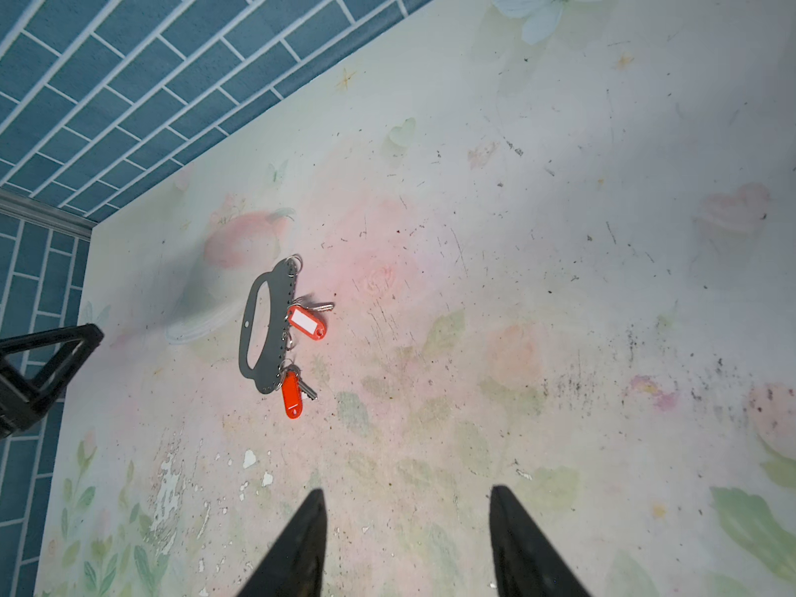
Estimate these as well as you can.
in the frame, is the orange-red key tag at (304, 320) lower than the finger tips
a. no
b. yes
a
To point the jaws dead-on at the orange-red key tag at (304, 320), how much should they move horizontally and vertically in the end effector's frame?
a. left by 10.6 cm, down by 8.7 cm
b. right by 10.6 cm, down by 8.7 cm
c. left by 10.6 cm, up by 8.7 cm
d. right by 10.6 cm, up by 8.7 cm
a
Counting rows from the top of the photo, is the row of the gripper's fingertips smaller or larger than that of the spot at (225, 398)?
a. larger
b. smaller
a
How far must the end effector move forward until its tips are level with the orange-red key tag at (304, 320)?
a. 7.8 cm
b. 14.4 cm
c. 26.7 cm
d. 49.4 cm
c
